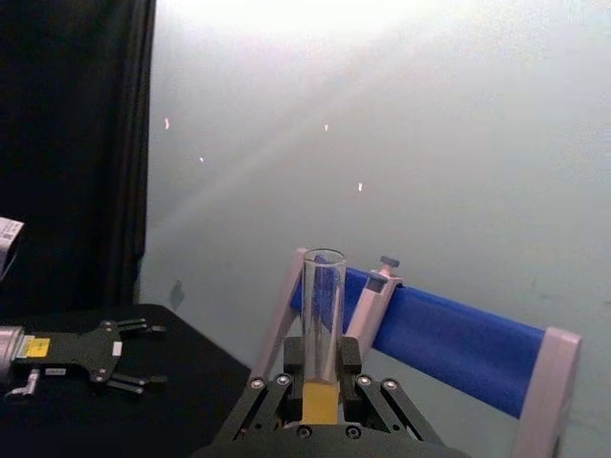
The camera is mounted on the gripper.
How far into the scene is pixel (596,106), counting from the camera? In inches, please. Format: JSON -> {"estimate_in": 13.7}
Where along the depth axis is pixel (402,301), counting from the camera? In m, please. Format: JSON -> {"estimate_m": 0.363}
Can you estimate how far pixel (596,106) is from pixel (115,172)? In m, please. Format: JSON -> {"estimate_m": 0.980}
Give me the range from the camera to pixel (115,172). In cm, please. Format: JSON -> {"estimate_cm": 96.8}
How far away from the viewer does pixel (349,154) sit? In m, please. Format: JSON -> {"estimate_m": 0.547}
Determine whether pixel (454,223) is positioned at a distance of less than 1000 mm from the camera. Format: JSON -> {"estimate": true}
